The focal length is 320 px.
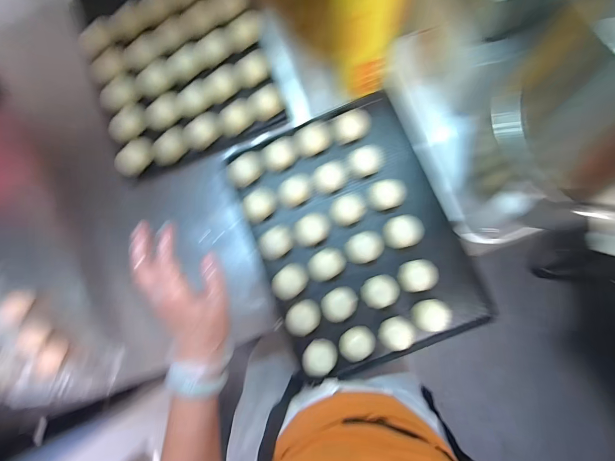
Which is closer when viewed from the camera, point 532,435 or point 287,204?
point 287,204

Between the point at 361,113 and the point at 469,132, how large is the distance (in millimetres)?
183

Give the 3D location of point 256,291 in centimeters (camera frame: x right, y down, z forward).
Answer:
(-9.3, 11.0, 57.7)

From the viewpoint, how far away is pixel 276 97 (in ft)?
1.959

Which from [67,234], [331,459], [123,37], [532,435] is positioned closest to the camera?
[331,459]

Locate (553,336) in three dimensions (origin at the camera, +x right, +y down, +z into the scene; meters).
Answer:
(1.010, 0.436, 1.312)

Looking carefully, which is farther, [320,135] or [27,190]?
[27,190]

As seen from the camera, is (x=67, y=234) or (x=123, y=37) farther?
(x=67, y=234)

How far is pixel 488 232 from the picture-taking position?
1.766ft

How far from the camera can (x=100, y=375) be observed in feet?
1.945

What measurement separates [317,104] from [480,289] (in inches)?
19.57

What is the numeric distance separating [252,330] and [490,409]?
143.5cm

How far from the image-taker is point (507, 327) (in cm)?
143.7

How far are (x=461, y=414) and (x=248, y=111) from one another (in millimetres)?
1653

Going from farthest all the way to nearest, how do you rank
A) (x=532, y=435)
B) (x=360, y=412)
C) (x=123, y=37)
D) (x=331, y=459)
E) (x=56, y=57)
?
(x=532, y=435), (x=56, y=57), (x=123, y=37), (x=360, y=412), (x=331, y=459)

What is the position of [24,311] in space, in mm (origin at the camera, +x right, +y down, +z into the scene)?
(-548, 157, 618)

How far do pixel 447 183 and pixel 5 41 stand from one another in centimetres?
95.8

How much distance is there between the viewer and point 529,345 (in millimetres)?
1377

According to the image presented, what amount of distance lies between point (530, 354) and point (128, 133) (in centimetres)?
166.9

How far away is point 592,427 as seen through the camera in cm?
123.5

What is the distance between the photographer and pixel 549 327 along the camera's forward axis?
1325mm

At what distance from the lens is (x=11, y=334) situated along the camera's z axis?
23.49 inches

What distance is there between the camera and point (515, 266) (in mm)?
1423
